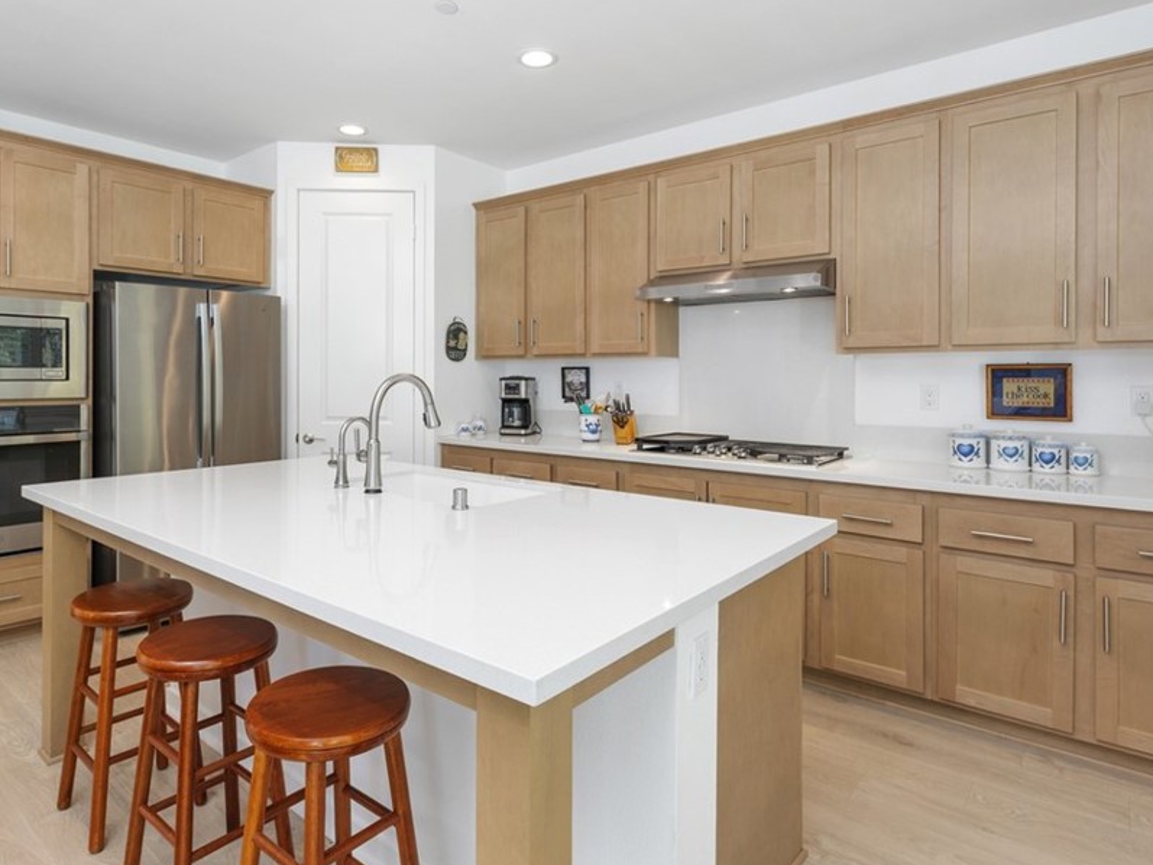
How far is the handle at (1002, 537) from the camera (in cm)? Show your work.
Edges: (968, 533), (1035, 541)
Real span ≈ 22.8 cm
Span in pixels = sqrt((1035 - 968)^2 + (541 - 533)^2) = 67 px
Focal length ≈ 660 px
Distance = focal length * real span / span in pixels = 660 * 22.8 / 67 = 224.6 cm
